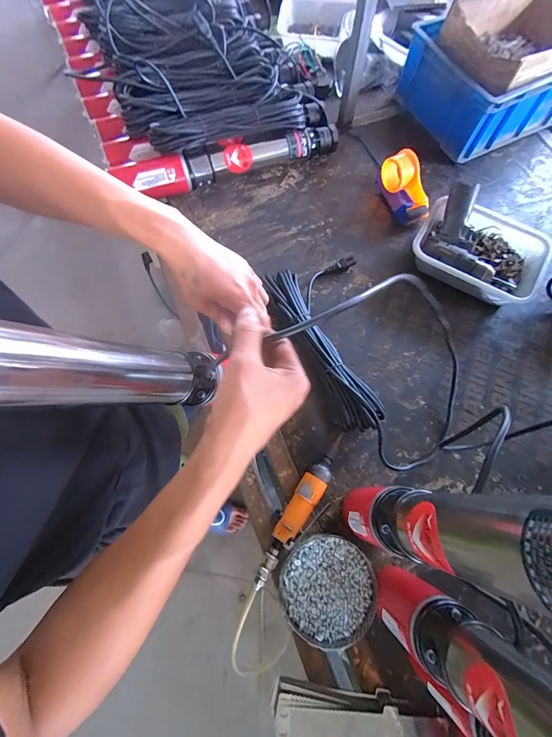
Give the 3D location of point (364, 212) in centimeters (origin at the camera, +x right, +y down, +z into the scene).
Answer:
(21.4, -37.4, 78.5)

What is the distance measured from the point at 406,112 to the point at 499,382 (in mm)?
743

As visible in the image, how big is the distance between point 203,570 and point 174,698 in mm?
449

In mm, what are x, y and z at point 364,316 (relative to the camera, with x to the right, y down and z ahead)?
(183, -107, 673)

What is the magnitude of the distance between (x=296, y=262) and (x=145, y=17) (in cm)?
73.1

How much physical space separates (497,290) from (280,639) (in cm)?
122.9

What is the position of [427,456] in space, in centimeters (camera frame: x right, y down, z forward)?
(26.9, 15.5, 57.8)

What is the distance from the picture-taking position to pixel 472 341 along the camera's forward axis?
0.66 m

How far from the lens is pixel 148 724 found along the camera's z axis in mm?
1134

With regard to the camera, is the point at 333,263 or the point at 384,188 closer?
the point at 333,263

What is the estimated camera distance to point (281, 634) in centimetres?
109.7

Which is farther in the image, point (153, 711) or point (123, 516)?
point (153, 711)

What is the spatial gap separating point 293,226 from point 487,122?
50.2 centimetres

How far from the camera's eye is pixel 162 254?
13.12 inches

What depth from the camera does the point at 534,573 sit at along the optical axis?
0.518 feet

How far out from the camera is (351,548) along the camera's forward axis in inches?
19.95

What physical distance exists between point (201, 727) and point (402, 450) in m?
1.31

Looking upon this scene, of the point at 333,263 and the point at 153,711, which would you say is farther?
the point at 153,711

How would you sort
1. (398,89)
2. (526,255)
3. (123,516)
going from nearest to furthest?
(123,516) < (526,255) < (398,89)

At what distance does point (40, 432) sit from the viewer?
11.12 inches

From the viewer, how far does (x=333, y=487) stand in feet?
1.86

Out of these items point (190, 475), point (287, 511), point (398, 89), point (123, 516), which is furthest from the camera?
point (398, 89)

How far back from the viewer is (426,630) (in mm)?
339
